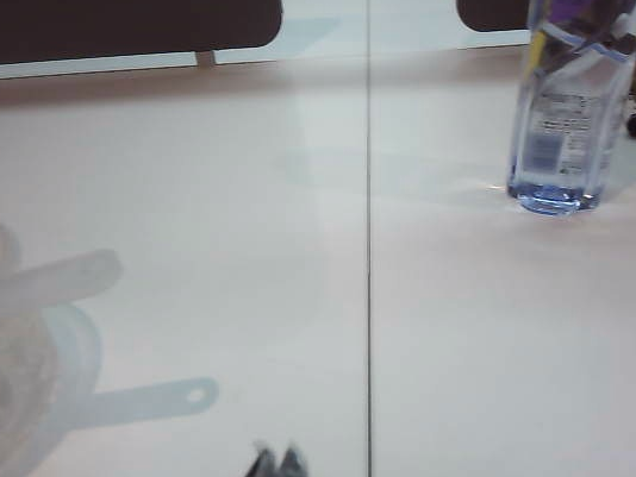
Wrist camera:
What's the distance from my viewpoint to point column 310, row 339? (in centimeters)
Approximately 28.3 cm.

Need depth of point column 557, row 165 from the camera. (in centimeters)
Approximately 34.4 cm.

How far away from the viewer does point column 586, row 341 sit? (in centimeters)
Approximately 26.4 cm.

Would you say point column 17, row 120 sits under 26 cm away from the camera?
No.

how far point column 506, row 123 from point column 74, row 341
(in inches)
Approximately 15.0 in.

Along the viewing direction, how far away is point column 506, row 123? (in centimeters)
Approximately 47.5 cm.

